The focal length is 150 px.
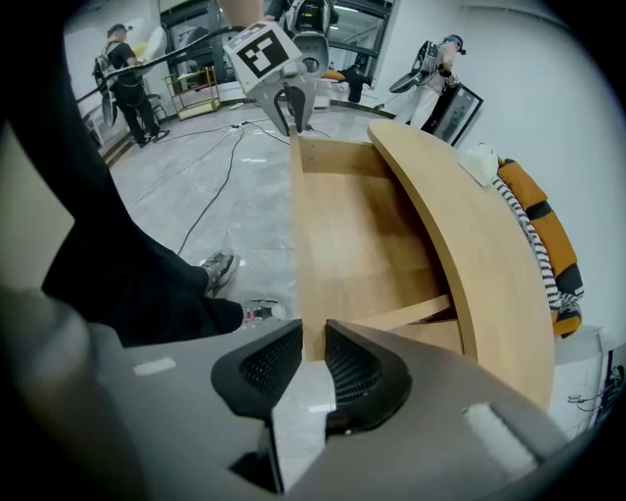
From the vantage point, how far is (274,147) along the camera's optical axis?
0.953 m

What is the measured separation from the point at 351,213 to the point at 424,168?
0.473 feet

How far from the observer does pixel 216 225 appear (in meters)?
0.611

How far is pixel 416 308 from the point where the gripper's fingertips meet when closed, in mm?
108

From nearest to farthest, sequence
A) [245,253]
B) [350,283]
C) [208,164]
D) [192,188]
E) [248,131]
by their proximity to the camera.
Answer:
1. [350,283]
2. [245,253]
3. [192,188]
4. [208,164]
5. [248,131]

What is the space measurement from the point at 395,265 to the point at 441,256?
7.5 centimetres

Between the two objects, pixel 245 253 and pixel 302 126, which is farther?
pixel 245 253

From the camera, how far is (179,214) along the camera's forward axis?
2.033ft

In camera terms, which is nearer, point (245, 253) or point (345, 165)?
point (345, 165)

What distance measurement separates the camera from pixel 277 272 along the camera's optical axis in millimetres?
544

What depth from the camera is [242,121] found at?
122.3 cm

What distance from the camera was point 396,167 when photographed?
184 millimetres

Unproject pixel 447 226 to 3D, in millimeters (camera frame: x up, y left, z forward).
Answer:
(24, -146, 131)

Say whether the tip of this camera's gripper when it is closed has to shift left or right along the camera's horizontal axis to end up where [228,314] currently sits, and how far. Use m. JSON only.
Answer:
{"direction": "left", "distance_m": 0.234}

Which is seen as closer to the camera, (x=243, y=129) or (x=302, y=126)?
(x=302, y=126)

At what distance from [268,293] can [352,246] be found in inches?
16.02

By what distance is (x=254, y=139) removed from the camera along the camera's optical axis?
1008mm

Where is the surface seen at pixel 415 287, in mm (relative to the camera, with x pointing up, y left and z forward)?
(-55, -142, 184)

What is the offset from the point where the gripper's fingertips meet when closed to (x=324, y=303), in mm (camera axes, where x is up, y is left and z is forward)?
(-12, -17, 62)

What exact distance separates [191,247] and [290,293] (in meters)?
0.495

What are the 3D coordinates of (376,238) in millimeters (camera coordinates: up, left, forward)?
(16, -92, 216)

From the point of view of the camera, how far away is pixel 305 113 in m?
0.214

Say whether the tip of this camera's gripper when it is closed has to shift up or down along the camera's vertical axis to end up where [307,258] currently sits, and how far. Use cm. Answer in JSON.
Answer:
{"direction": "up", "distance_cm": 4.5}

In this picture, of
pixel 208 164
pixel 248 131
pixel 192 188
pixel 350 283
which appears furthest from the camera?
pixel 248 131

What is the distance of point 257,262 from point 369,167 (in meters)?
0.491

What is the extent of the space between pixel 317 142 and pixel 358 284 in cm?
26.5

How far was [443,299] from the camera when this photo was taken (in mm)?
131
